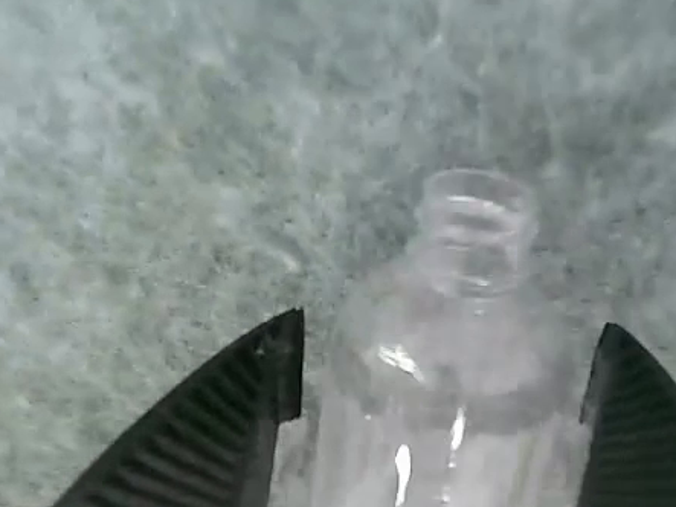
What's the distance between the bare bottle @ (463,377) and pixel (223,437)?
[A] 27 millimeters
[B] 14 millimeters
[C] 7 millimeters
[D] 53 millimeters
D

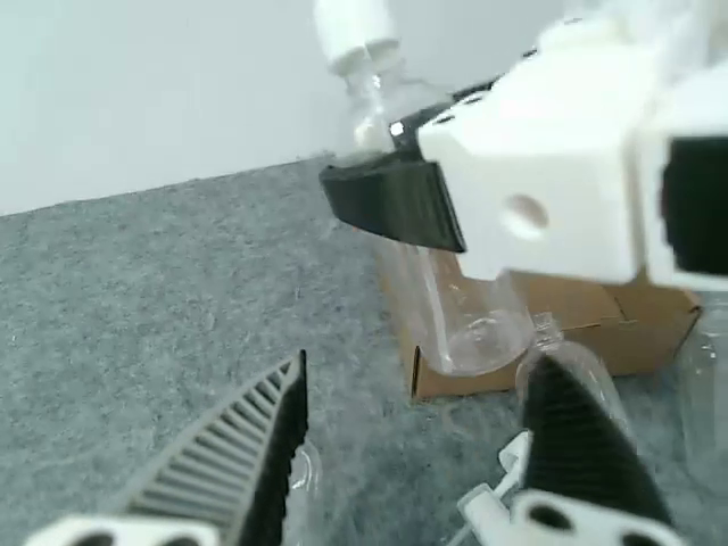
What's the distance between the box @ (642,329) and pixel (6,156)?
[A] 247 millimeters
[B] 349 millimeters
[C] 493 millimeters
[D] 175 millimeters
C

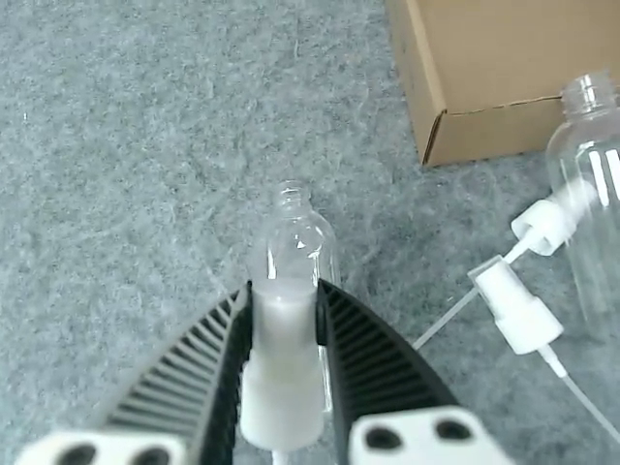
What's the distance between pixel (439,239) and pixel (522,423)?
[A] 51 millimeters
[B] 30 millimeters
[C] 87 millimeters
C

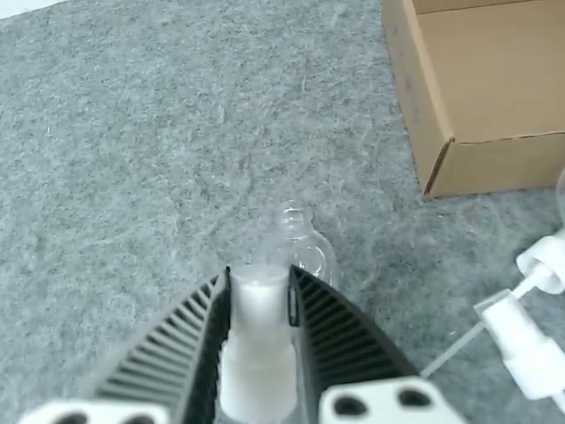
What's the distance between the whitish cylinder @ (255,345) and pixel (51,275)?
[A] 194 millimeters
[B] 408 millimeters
A

